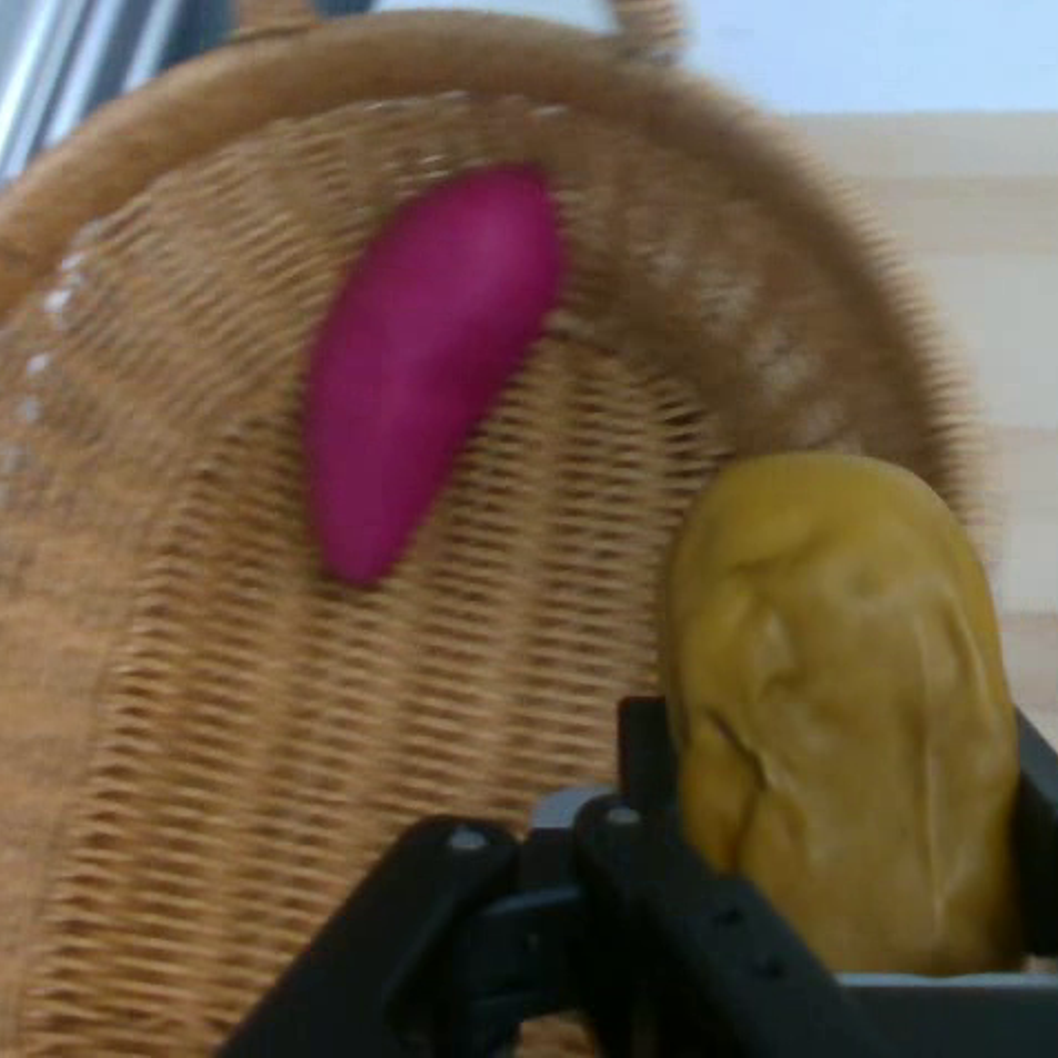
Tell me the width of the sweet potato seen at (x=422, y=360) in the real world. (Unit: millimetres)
47 millimetres

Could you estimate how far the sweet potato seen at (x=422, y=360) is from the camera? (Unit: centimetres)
33.2 centimetres

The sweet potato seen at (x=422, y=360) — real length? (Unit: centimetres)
10.4 centimetres

